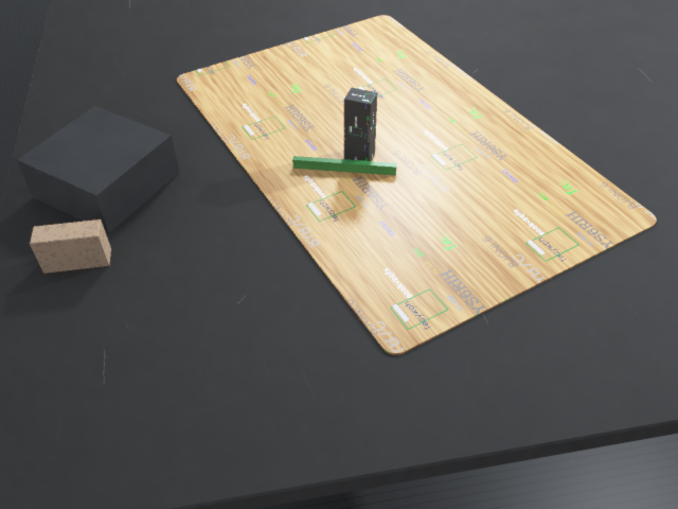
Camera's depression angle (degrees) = 46
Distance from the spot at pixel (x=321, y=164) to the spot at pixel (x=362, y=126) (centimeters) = 7.4
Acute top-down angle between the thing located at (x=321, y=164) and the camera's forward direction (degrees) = 83
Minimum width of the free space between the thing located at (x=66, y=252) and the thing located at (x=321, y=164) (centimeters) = 24.7
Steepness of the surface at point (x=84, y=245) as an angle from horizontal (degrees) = 90
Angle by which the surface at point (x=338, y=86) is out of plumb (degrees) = 90
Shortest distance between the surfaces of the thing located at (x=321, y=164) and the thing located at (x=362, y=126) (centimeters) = 0.6
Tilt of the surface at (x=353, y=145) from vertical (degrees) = 0
